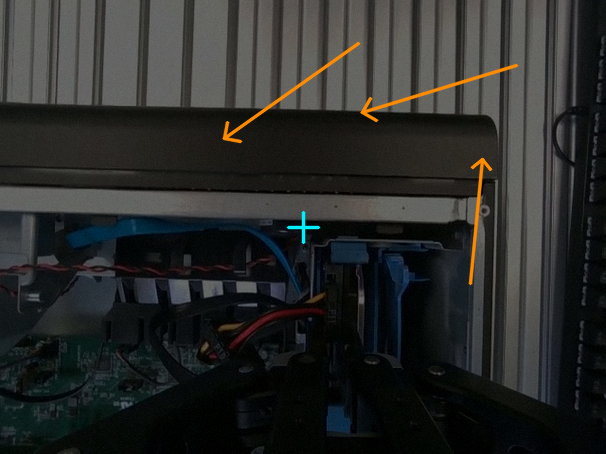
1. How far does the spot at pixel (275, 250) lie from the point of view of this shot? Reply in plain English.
The depth is 20.9 cm.
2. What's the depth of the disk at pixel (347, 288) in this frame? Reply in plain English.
Roughly 17.2 cm from the viewpoint.
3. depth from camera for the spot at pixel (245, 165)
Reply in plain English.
Maybe 15.3 cm.
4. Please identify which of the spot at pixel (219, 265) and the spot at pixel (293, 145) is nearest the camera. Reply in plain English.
The spot at pixel (293, 145), I think.
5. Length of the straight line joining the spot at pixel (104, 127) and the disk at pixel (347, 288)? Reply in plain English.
That's roughly 12.6 cm.
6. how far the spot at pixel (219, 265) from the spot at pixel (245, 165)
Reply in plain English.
I get 8.0 cm.
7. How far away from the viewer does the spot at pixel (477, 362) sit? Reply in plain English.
I'd say 15.5 cm.
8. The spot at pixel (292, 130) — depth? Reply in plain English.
Around 15.4 cm.
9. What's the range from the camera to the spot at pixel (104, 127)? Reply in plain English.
About 15.5 cm from the camera.
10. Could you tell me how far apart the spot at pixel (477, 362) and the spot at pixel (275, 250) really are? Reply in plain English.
It comes to 11.3 cm.
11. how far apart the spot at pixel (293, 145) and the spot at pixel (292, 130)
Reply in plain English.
I'd say 0.6 cm.
